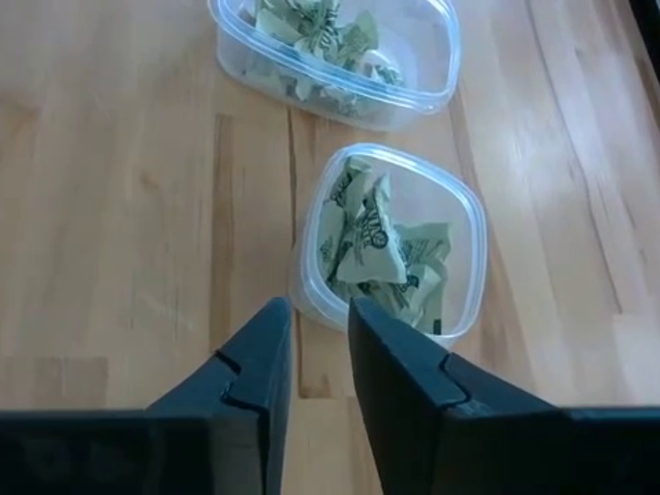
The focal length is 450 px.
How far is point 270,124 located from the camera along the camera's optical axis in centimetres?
26.0

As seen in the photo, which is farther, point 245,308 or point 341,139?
point 341,139

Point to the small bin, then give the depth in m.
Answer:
(393, 255), 0.198 m

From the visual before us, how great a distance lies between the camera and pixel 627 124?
395 millimetres

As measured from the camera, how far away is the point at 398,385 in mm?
78

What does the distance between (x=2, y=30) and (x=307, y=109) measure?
0.17 m

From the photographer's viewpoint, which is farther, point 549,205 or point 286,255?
point 549,205

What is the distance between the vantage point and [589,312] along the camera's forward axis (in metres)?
0.31

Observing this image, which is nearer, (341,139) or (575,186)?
(341,139)

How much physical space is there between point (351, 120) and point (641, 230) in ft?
0.79

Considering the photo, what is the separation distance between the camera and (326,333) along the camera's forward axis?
0.23 metres

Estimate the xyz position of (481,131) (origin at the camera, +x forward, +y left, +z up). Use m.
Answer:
(0.326, -0.106, 0.082)

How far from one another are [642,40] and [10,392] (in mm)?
569

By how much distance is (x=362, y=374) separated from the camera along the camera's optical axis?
0.321 feet

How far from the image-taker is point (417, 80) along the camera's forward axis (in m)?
0.31

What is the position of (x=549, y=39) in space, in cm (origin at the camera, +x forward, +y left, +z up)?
(39.5, -18.5, 17.7)

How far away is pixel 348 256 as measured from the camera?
207mm

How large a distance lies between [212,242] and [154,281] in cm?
3.4
